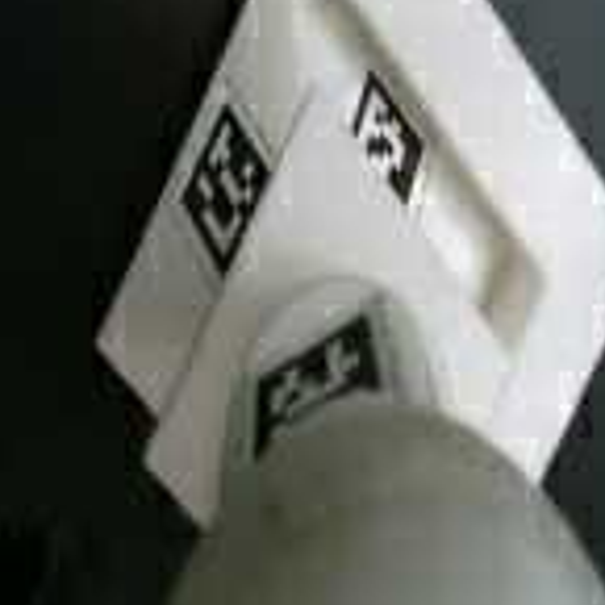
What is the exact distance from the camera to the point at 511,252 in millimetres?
187

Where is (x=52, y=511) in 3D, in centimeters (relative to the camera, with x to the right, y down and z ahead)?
(-7.4, 3.5, 20.4)

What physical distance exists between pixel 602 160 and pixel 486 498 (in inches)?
6.35

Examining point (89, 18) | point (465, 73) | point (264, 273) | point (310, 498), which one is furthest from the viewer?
point (89, 18)

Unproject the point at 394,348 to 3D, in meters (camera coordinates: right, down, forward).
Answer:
(0.015, 0.004, 0.104)

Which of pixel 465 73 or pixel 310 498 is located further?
pixel 465 73

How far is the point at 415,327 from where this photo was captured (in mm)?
114

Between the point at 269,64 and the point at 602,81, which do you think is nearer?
the point at 269,64

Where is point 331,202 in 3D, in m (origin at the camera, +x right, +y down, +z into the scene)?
(0.006, -0.011, 0.131)

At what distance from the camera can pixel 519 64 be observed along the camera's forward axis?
0.16 metres

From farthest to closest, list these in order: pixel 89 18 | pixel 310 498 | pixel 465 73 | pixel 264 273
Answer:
1. pixel 89 18
2. pixel 465 73
3. pixel 264 273
4. pixel 310 498

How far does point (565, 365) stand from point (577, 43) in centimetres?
5.8

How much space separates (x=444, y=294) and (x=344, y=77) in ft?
0.18

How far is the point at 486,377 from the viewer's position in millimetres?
141

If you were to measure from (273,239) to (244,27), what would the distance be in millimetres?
57

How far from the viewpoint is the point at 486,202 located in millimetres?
175

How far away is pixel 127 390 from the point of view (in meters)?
0.20

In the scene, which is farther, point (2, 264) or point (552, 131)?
point (2, 264)

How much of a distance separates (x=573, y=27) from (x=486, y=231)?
4.7 centimetres

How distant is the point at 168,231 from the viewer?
0.594ft

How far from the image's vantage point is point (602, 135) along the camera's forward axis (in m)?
0.20

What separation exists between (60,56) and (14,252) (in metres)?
0.03

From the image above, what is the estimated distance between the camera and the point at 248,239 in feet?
0.43
